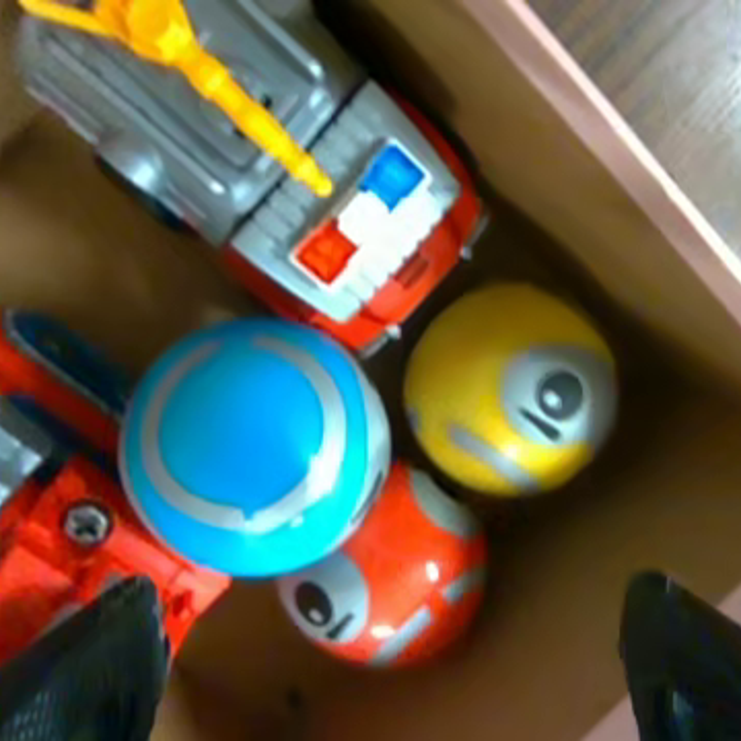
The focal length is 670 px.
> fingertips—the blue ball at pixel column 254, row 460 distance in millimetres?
49 mm
